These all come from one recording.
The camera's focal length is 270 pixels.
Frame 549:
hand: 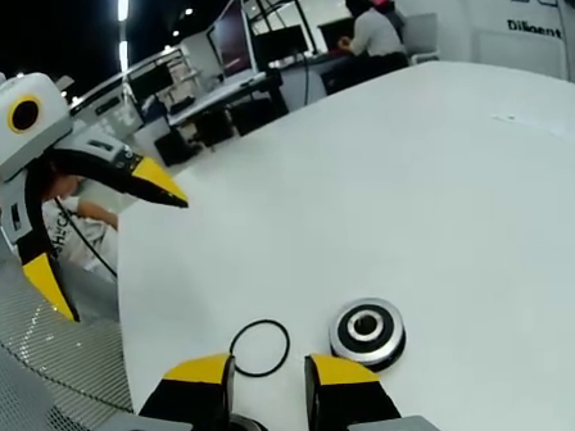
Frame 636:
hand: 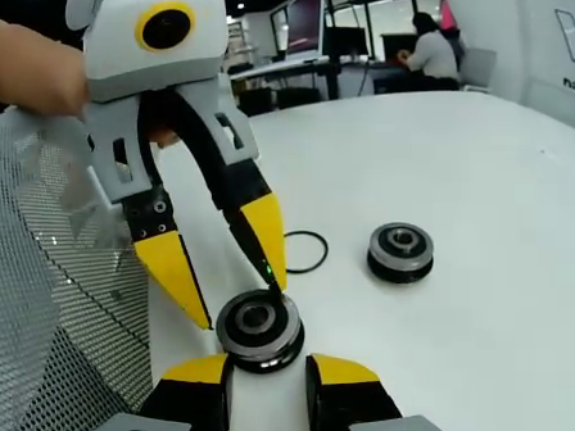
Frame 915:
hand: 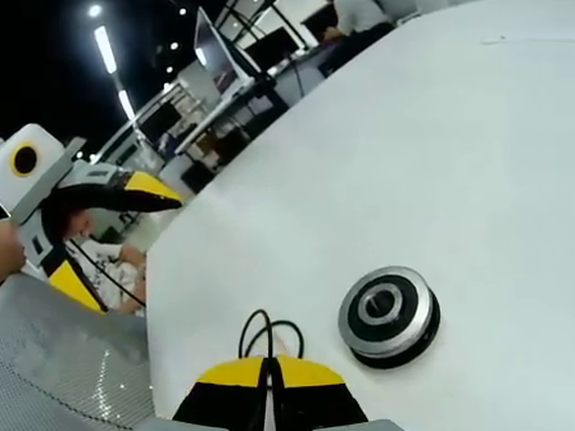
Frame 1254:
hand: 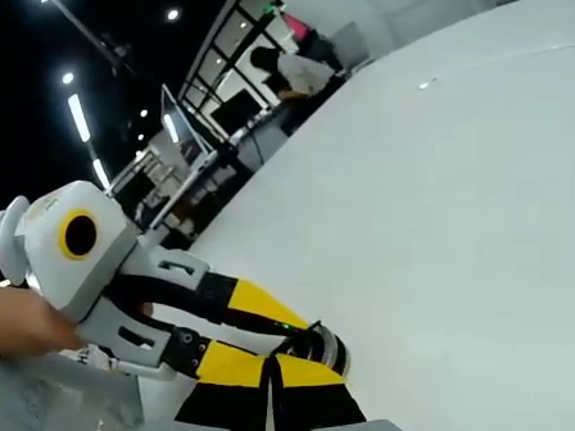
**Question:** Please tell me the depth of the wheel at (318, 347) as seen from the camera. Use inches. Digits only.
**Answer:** 5.1

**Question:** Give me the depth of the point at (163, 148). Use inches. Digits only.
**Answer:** 158.7

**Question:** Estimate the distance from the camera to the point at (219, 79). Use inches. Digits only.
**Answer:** 140.8

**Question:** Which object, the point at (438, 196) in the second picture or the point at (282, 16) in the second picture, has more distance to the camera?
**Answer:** point at (282, 16) in the second picture

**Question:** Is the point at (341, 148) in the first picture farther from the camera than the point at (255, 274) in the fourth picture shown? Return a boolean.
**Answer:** true

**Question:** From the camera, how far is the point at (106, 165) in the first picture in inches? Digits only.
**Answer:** 6.4

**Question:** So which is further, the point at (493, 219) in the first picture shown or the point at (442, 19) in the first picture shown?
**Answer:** point at (442, 19) in the first picture shown

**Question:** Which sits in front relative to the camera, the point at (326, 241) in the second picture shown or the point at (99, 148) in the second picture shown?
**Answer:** point at (99, 148) in the second picture shown

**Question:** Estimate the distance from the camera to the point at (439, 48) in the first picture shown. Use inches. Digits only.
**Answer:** 61.3

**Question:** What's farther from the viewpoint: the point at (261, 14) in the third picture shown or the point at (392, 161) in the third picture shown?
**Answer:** point at (261, 14) in the third picture shown

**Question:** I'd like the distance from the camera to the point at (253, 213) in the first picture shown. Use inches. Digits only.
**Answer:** 12.1

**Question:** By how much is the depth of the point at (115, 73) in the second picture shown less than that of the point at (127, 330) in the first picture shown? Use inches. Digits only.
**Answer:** 4.6

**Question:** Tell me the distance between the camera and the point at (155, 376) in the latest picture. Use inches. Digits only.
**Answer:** 4.3

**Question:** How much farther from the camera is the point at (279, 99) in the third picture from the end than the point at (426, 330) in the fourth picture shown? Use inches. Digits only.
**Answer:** 96.9

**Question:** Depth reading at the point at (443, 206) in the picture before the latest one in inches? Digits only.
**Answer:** 5.6

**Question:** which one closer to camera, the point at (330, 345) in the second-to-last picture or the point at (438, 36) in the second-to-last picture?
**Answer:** point at (330, 345) in the second-to-last picture

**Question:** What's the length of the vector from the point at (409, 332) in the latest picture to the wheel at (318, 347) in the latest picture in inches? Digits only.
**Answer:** 1.9

